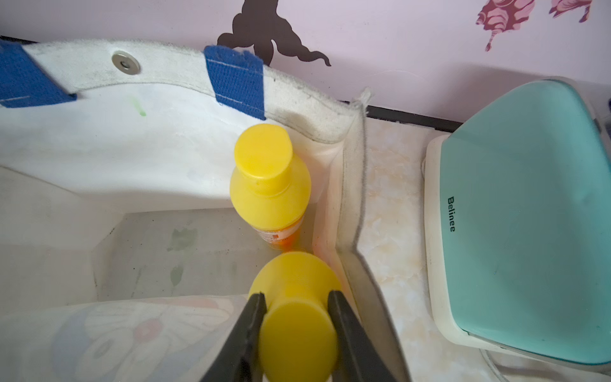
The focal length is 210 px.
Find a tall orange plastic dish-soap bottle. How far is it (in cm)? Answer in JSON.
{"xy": [270, 187], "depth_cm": 11.0}
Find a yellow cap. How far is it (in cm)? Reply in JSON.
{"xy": [287, 333], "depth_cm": 7.0}
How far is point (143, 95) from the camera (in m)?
0.169
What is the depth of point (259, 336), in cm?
7.6
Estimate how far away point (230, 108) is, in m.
0.161
